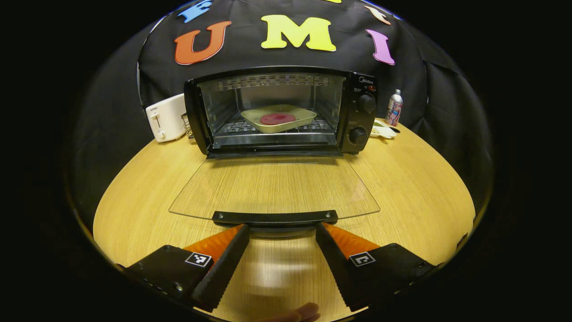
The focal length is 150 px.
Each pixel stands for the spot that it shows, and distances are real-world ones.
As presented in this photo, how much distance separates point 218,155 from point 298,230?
20.0 cm

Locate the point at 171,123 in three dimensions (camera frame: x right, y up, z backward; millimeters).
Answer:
(-341, 129, -315)

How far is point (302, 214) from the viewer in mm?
145

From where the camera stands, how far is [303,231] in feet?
0.464

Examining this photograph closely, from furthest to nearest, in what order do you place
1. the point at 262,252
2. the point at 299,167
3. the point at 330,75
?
the point at 299,167, the point at 330,75, the point at 262,252

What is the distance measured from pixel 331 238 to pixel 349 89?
0.731ft

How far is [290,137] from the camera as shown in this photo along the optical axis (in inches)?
10.44

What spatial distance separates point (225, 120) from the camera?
0.971ft

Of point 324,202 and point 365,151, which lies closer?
point 324,202

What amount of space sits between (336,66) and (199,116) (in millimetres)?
594

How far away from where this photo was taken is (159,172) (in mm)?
241

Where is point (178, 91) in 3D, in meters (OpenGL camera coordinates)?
(-0.500, 0.377, -0.456)

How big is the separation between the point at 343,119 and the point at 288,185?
0.497ft

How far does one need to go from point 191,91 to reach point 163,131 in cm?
26.6

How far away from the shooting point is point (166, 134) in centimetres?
32.1

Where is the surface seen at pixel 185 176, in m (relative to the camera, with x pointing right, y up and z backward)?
(-0.196, -0.034, -0.233)

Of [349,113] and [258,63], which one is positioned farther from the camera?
[258,63]

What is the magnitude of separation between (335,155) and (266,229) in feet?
0.616

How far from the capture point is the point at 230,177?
231 millimetres

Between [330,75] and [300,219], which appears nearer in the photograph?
[300,219]

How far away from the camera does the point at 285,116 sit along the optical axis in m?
0.300

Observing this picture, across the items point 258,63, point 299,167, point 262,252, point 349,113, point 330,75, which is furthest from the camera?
point 258,63

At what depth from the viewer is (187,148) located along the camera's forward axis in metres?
0.319
